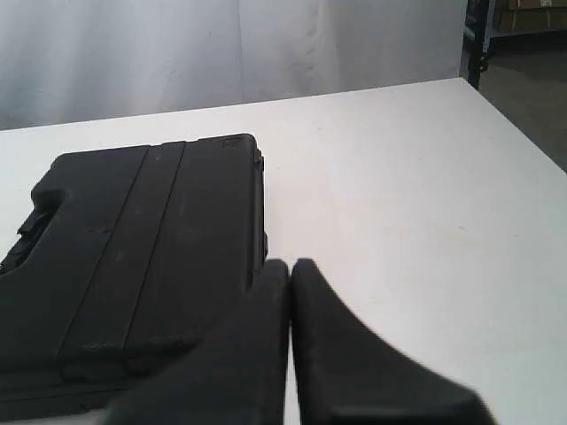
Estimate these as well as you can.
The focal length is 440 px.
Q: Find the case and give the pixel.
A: (133,257)
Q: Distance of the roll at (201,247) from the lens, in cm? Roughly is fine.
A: I can't see the roll here.
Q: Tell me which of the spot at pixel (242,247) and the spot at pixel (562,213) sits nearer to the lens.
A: the spot at pixel (242,247)
